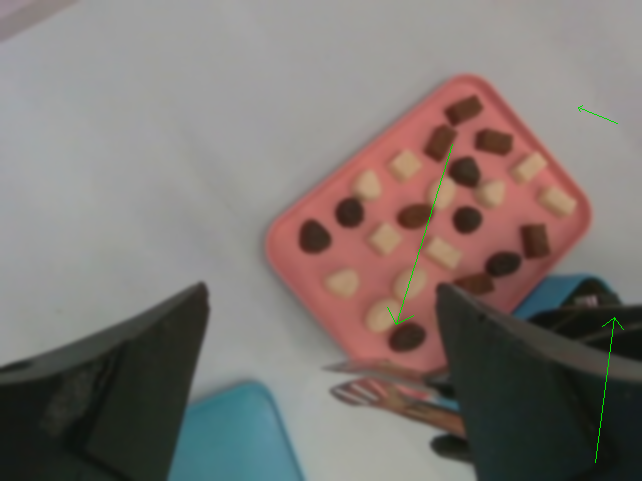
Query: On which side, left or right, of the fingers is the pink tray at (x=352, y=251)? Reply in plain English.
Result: Easy: right.
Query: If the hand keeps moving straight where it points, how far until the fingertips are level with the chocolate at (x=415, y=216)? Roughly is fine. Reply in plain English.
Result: Something like 0.18 m.
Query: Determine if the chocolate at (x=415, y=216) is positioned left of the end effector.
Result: no
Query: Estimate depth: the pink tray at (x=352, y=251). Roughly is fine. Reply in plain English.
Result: About 0.38 m from the camera.
